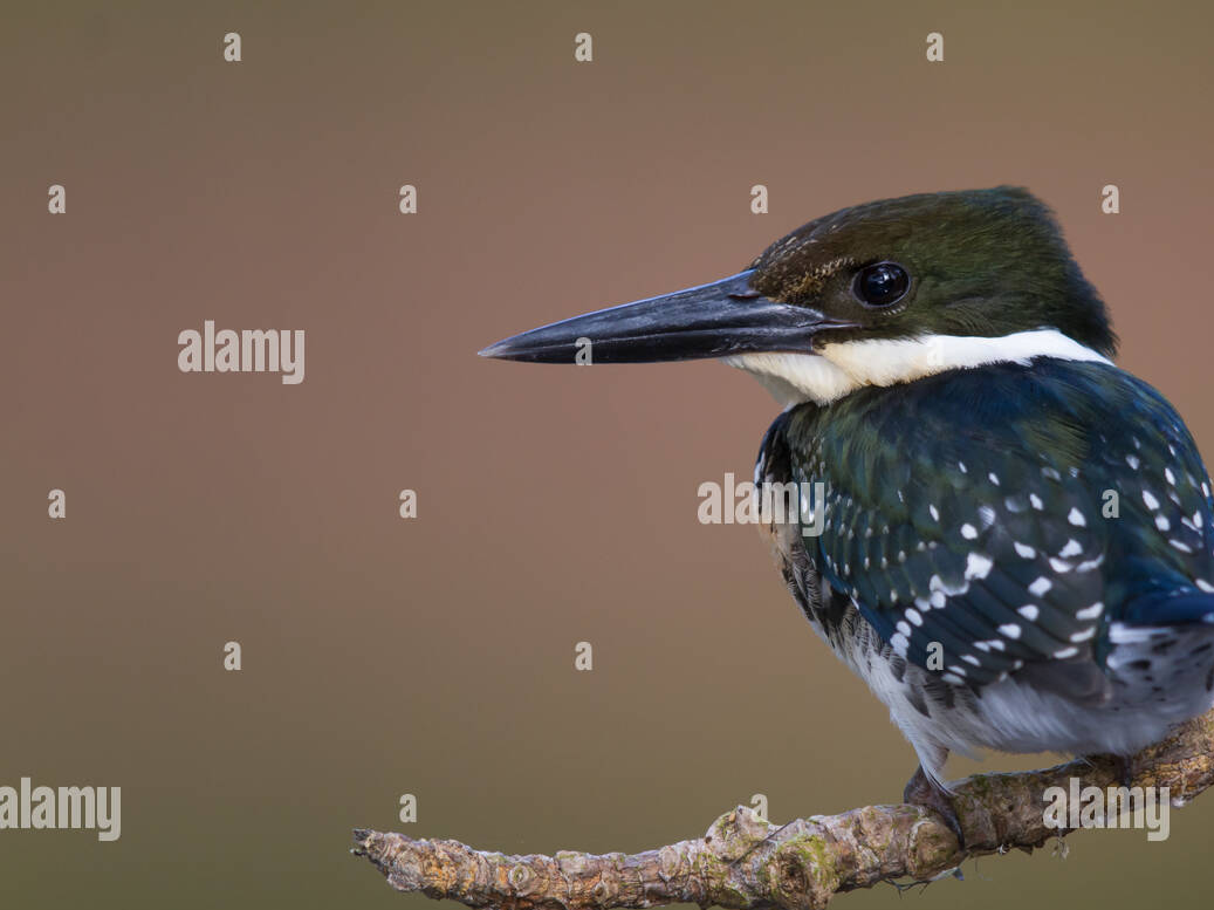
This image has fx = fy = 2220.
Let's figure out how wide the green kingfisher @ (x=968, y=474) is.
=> 6.4 cm
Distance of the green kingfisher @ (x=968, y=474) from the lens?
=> 33.8 cm
